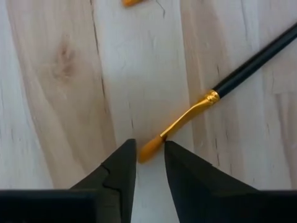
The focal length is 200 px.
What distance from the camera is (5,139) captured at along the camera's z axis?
0.092 metres

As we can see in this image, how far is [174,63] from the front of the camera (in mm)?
107

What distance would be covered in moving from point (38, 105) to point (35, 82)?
0.011m

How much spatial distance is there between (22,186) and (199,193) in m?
0.085

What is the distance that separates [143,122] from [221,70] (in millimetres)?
52

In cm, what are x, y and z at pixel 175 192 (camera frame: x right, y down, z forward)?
(1.2, 3.5, 8.8)

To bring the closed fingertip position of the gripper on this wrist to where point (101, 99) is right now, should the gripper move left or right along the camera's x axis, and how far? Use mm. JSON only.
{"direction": "left", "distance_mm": 25}

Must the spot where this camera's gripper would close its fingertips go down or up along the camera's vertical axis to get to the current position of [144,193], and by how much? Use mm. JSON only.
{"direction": "down", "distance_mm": 24}

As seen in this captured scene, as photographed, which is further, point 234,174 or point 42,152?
point 234,174

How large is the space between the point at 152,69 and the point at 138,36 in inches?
0.70

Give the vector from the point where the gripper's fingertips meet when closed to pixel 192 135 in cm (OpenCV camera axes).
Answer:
(2.3, -0.7, 0.2)

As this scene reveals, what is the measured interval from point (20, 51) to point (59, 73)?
0.067ft

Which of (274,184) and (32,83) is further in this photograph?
(274,184)

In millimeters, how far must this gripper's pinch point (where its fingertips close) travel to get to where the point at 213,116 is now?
39

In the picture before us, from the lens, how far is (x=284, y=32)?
0.393ft

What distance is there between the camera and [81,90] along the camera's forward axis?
98 millimetres

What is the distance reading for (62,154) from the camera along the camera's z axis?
0.321 feet

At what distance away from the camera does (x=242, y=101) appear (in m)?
0.116

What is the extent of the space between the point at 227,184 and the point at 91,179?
0.042m

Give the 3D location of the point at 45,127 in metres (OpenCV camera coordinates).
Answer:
(-0.051, 0.008, 0.095)

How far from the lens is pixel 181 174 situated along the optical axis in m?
0.082

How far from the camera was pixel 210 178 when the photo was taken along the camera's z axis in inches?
2.63

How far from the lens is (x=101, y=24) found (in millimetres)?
98

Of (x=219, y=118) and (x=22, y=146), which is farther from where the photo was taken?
(x=219, y=118)

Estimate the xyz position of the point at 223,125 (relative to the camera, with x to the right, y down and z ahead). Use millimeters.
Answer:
(41, 8, 115)
